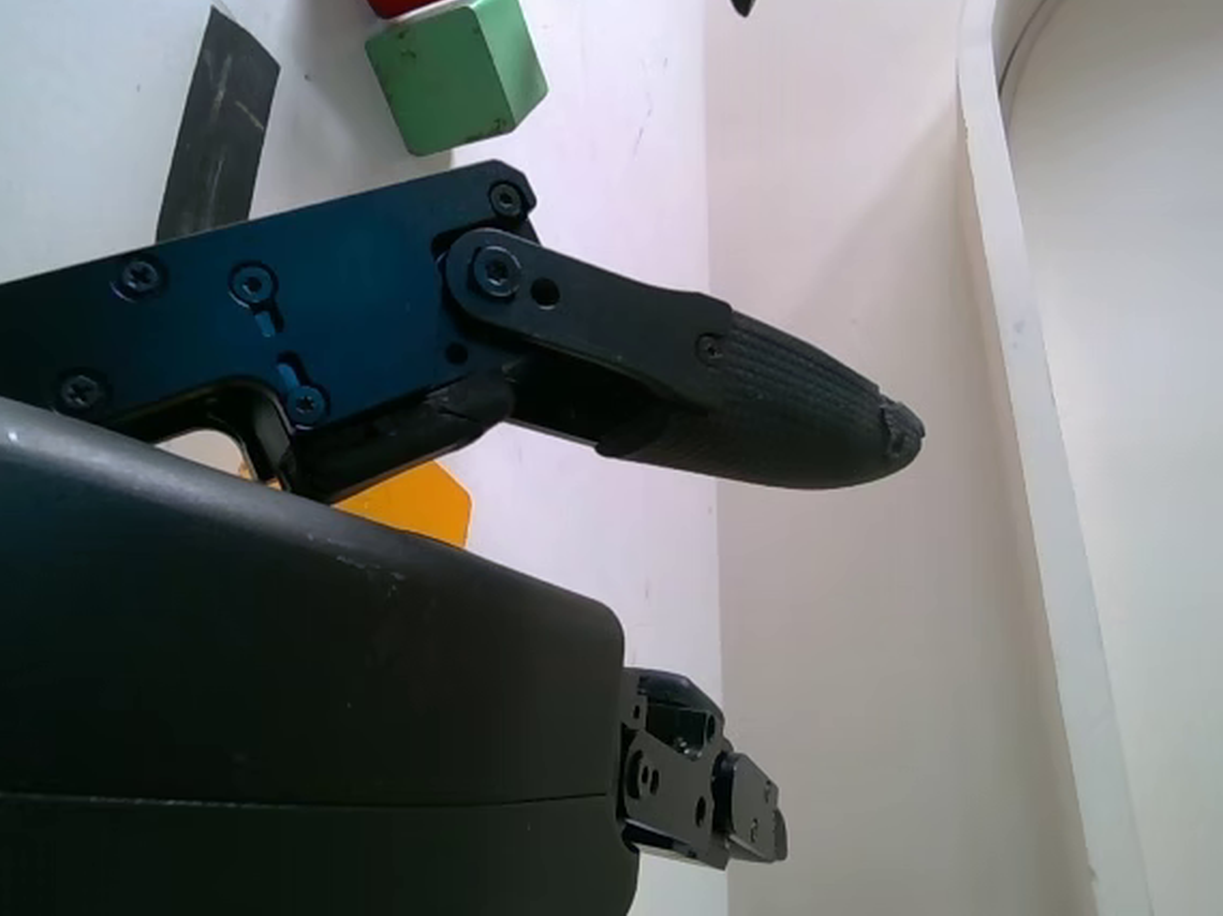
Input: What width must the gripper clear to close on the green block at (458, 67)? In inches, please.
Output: 2.3 in
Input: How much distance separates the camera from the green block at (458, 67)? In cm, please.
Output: 30.6 cm
